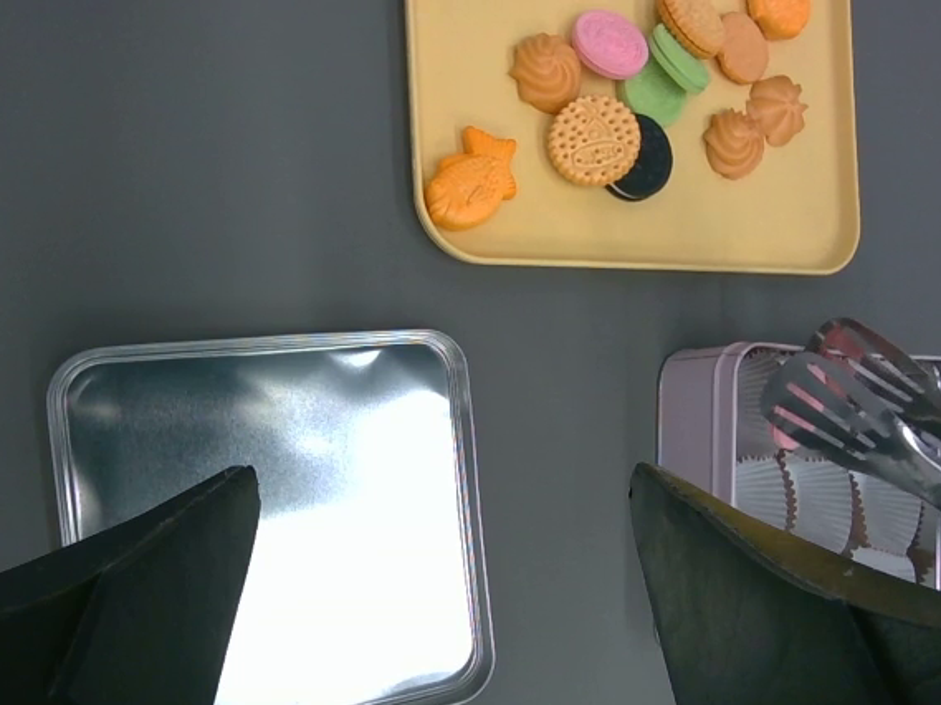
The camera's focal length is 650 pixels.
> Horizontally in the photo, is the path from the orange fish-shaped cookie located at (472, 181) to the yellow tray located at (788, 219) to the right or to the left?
right
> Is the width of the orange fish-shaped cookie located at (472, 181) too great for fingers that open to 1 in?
yep
